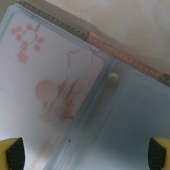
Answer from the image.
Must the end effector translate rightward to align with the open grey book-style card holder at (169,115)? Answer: Yes
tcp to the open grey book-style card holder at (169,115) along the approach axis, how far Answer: 11mm
